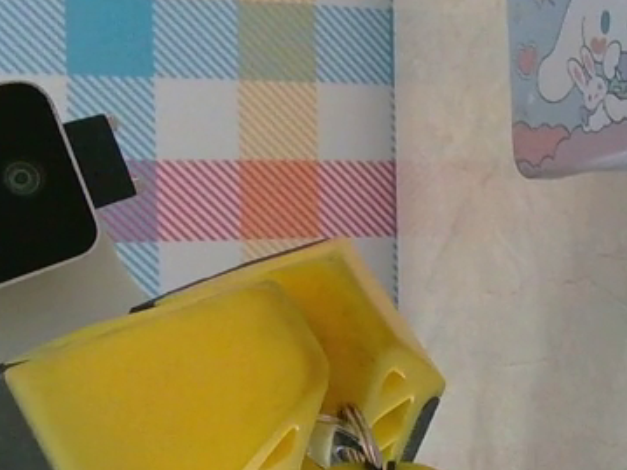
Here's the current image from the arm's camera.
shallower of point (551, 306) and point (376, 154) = point (551, 306)
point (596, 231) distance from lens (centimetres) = 36
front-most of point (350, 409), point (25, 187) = point (350, 409)
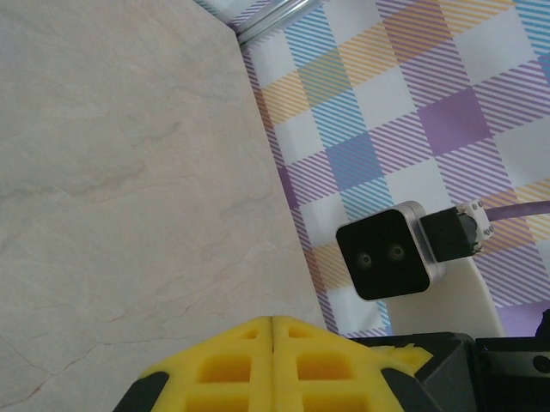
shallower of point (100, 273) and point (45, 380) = point (45, 380)
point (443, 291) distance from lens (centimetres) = 16
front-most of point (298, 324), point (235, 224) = point (298, 324)
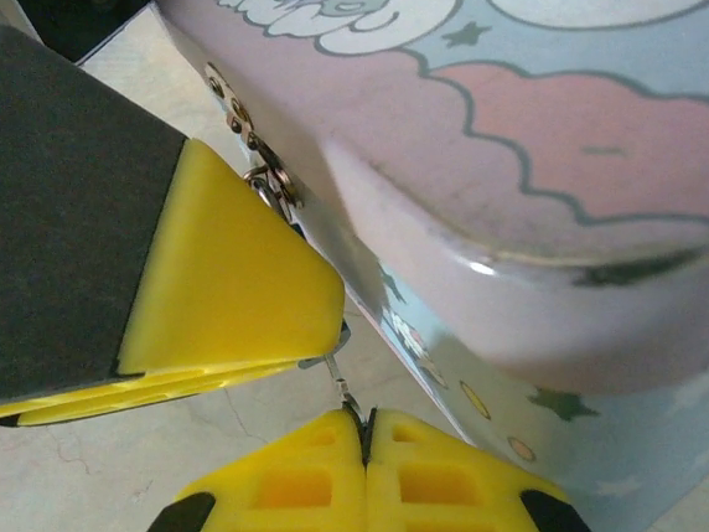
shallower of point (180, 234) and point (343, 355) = point (180, 234)
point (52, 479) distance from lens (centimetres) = 22
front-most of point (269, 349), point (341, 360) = point (269, 349)
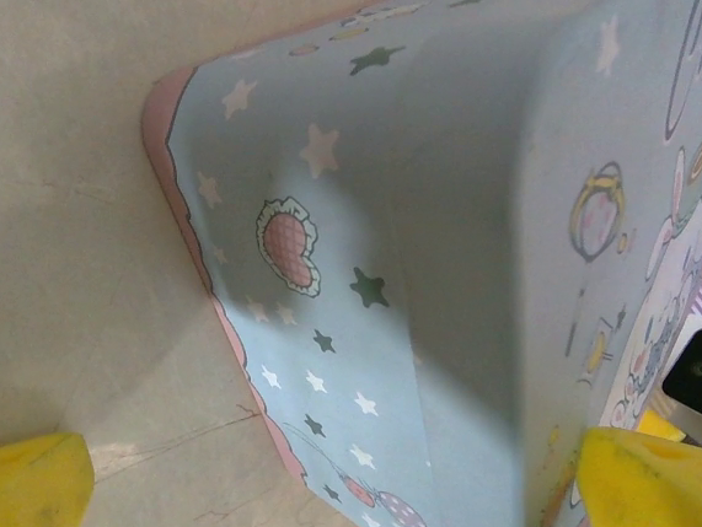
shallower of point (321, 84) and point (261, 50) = point (321, 84)
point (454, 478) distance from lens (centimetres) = 8
